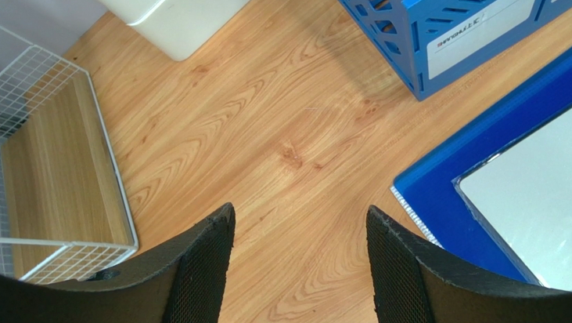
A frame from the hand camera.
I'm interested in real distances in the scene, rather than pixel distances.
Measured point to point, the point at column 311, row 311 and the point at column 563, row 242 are 19.9 centimetres apart.
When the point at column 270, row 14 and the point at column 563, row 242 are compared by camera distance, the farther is the point at column 270, row 14.
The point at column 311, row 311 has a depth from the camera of 29.1 centimetres.
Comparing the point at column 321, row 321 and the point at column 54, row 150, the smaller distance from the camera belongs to the point at column 321, row 321.
